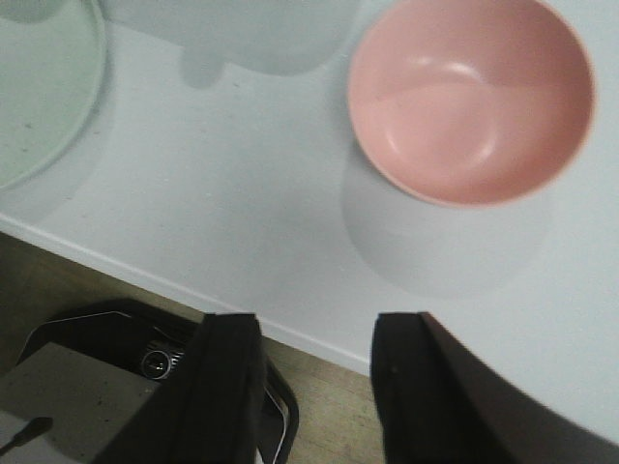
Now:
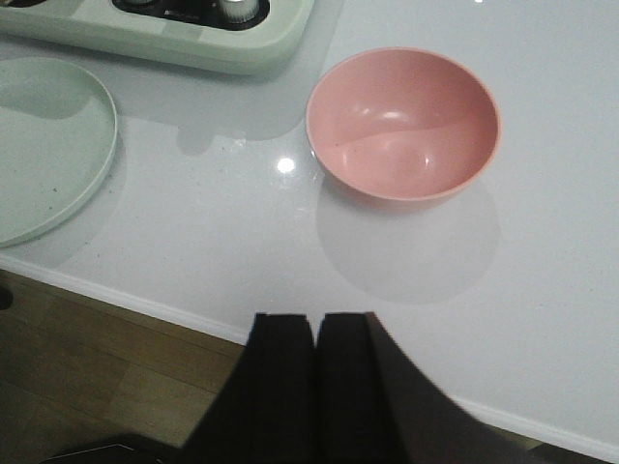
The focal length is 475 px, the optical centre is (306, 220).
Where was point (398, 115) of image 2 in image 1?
[465, 68]
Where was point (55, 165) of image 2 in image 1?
[27, 90]
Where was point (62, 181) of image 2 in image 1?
[37, 113]
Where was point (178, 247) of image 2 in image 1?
[181, 213]
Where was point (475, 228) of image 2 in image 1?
[529, 220]
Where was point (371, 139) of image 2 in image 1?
[423, 94]
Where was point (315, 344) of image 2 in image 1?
on the gripper
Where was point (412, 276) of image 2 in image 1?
[448, 273]
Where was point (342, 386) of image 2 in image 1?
on the gripper
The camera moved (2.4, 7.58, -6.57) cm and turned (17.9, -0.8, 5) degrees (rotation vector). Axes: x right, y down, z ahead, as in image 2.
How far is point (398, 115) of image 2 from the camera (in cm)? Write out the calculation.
Match in image 1: (465, 68)
Lens distortion: small
With the camera's turn undone = (465, 68) rotated by (-17.9, 0.8, -5) degrees = (457, 208)
Disparity in y = 208 - 115 = 93 px
Pixels from centre = 208 - 220 = -12 px
Depth = (focal length * move down - pixels from centre * move ahead) / disparity = (475 * 7.58 - (-12) * (-6.57)) / 93 = (3600.5 - 78.84) / 93 = 3521.66 / 93 = 37.9 cm
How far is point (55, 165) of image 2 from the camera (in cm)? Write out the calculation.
Match in image 1: (27, 90)
Lens distortion: small
With the camera's turn undone = (27, 90) rotated by (-17.9, 0.8, -5) degrees = (40, 265)
Disparity in y = 265 - 165 = 100 px
Pixels from centre = 265 - 220 = 45 px
Depth = (focal length * move down - pixels from centre * move ahead) / disparity = (475 * 7.58 - 45 * (-6.57)) / 100 = (3600.5 - (-295.65)) / 100 = 3896.15 / 100 = 39.0 cm
